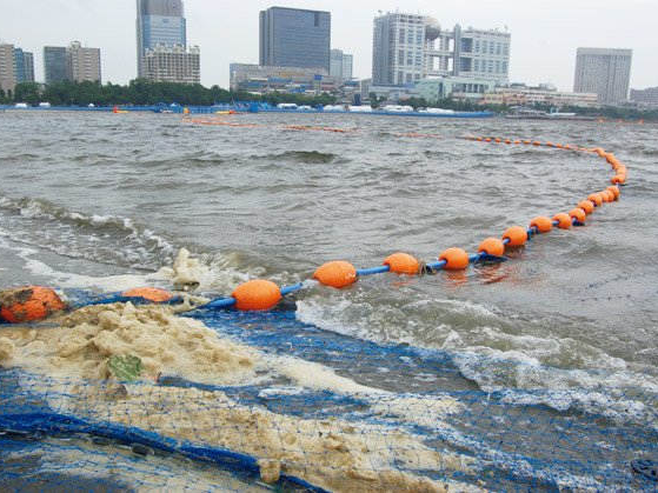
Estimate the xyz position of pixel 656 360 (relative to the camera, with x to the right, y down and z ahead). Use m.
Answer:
(2.35, 0.82, 4.34)

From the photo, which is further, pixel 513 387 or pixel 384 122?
pixel 384 122

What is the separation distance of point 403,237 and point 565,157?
1754cm

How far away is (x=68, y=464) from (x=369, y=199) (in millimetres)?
9274

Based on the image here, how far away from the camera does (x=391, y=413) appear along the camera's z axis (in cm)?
331

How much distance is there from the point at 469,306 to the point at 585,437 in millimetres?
2037

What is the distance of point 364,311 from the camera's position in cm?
516

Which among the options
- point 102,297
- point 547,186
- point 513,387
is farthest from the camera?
point 547,186

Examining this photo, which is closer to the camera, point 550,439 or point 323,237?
point 550,439

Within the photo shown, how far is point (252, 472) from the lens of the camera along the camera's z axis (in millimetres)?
2674

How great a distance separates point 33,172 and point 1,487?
14.0m

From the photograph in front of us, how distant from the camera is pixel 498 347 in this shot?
4411 mm

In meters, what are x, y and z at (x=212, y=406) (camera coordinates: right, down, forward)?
(-0.62, 0.85, 3.17)

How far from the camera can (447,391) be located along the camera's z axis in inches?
146

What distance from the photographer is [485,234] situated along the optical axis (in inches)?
348

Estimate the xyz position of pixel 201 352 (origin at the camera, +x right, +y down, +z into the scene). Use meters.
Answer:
(-0.83, 0.69, 3.88)

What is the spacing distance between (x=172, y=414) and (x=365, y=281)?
10.5 feet

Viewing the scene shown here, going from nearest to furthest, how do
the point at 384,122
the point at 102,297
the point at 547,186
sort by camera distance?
the point at 102,297, the point at 547,186, the point at 384,122

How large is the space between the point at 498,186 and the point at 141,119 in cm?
5037

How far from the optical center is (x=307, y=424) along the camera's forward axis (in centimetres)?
307

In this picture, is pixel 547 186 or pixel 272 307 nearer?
pixel 272 307

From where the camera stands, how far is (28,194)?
11185 mm

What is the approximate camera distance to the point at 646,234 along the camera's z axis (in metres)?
9.10
